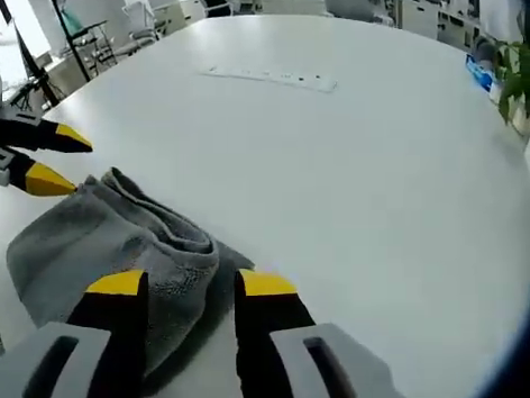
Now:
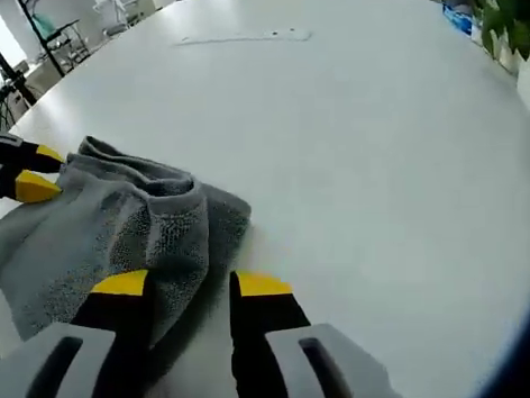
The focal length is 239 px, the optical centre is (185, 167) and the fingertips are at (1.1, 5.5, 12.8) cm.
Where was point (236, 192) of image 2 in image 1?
[243, 251]
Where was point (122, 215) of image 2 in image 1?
[142, 258]
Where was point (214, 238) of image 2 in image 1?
[218, 285]
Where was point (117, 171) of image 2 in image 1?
[141, 215]
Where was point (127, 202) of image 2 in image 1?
[148, 249]
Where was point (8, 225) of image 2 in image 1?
[28, 244]
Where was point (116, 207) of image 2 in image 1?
[137, 251]
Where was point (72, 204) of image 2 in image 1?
[91, 235]
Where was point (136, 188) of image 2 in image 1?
[159, 240]
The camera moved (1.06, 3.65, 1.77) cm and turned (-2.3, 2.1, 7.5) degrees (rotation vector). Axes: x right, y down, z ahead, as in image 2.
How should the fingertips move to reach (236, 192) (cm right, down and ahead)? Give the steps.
In image 1: (243, 251)
Lens distortion: too large to triangulate
Estimated depth ≈ 17.2 cm
Right of the camera ≈ 3.8 cm
Down from the camera ≈ 1.9 cm
Offset = (right, down, depth) - fingertips = (3.8, 1.9, 17.2) - (1.1, 5.5, 12.8) = (2.7, -3.6, 4.4) cm
Would the fingertips close on that exact spot? no
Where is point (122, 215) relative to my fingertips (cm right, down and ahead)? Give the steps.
In image 1: (142, 258)
Lens distortion: too large to triangulate
Estimated depth ≈ 13.4 cm
Right of the camera = (x - centre x) · depth / focal length = (122 - 185) · 13.4 / 239 = -3.5 cm
Down from the camera = (y - centre y) · depth / focal length = (215 - 167) · 13.4 / 239 = 2.7 cm
Offset = (right, down, depth) - fingertips = (-3.5, 2.7, 13.4) - (1.1, 5.5, 12.8) = (-4.6, -2.8, 0.6) cm
Would the fingertips close on that exact spot? no
